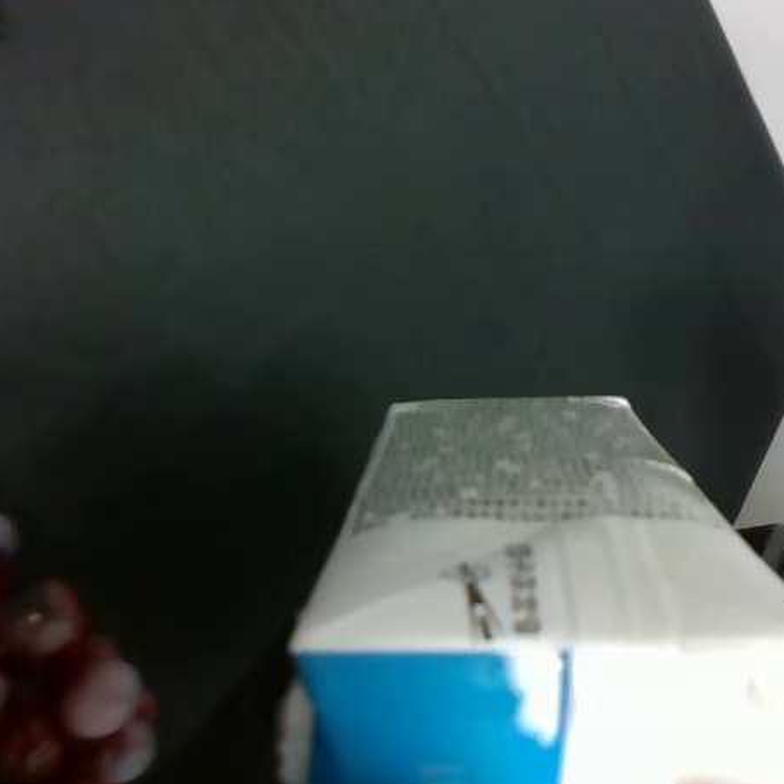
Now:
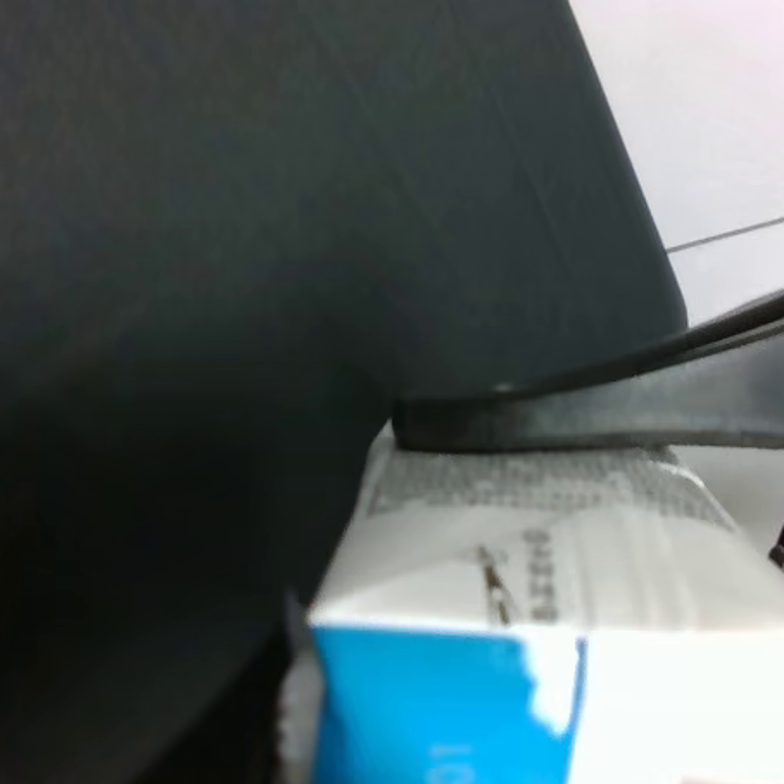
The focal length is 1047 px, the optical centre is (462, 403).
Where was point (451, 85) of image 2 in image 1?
[585, 66]
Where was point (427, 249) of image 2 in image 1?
[570, 229]
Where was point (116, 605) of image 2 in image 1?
[306, 580]
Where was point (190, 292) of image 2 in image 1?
[355, 285]
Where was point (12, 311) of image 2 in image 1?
[202, 312]
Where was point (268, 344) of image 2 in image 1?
[427, 330]
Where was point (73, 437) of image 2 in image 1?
[260, 426]
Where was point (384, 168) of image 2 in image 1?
[525, 153]
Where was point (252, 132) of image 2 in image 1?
[402, 128]
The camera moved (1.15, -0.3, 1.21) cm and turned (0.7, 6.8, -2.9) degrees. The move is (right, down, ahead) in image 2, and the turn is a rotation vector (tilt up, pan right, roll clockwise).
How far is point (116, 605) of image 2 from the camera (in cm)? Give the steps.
Match in image 1: (306, 580)
Lens distortion: small
With the camera's turn undone = (306, 580) rotated by (-0.7, -6.8, 2.9) degrees = (166, 586)
Disparity in x = 166 - 116 = 50 px
Pixels from centre = 166 - 462 = -296 px
Depth = (focal length * move right - pixels from centre * move ahead) / disparity = (1047 * 1.15 - (-296) * 1.21) / 50 = (1204.05 - (-358.16)) / 50 = 1562.21 / 50 = 31.2 cm
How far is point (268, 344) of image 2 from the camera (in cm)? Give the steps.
Match in image 1: (427, 330)
Lens distortion: small
With the camera's turn undone = (427, 330) rotated by (-0.7, -6.8, 2.9) degrees = (305, 337)
Disparity in x = 305 - 268 = 37 px
Pixels from centre = 305 - 462 = -157 px
Depth = (focal length * move right - pixels from centre * move ahead) / disparity = (1047 * 1.15 - (-157) * 1.21) / 37 = (1204.05 - (-189.97)) / 37 = 1394.02 / 37 = 37.7 cm
